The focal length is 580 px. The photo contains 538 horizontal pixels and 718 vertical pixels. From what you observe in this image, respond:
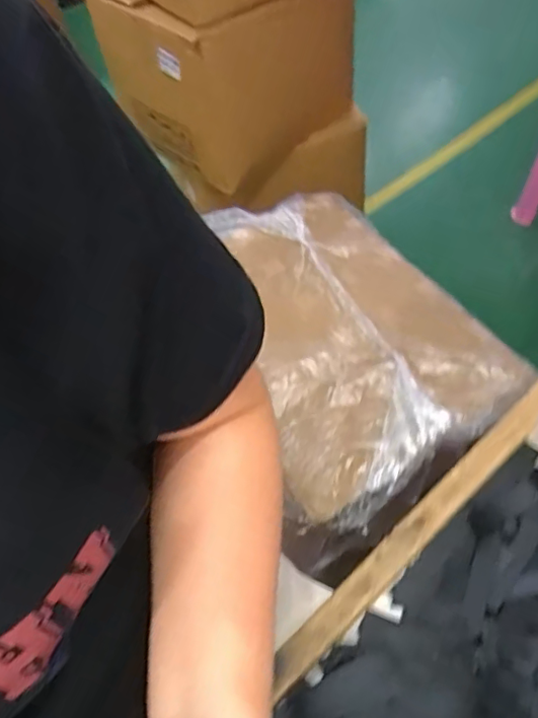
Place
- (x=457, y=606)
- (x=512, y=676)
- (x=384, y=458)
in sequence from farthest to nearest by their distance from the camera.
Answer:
1. (x=384, y=458)
2. (x=457, y=606)
3. (x=512, y=676)

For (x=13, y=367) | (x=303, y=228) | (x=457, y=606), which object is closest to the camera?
(x=13, y=367)

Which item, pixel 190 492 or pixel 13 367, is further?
pixel 190 492

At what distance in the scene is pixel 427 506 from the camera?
371mm

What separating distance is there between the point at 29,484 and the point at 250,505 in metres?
0.13

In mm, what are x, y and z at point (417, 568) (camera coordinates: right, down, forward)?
(98, 138, 369)

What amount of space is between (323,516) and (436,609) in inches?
10.80

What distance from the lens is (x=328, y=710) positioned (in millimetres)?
322

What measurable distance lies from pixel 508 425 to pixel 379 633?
0.17m

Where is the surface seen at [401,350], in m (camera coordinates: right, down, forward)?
(0.167, -0.010, 0.716)

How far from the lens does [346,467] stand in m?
0.63

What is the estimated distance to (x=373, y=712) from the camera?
31.9cm

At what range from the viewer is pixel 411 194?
1767 millimetres

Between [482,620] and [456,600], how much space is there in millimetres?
19

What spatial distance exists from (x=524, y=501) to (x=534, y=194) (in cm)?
132.7

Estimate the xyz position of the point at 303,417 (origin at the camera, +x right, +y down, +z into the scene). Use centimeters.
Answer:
(4.1, 6.9, 67.4)

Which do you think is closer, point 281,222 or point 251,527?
point 251,527

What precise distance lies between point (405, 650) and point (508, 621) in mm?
64

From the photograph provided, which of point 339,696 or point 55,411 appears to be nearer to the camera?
point 55,411

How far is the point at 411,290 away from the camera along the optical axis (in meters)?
0.80

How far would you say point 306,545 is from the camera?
2.112ft

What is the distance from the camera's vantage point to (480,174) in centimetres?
162.1

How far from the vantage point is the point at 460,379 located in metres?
0.69
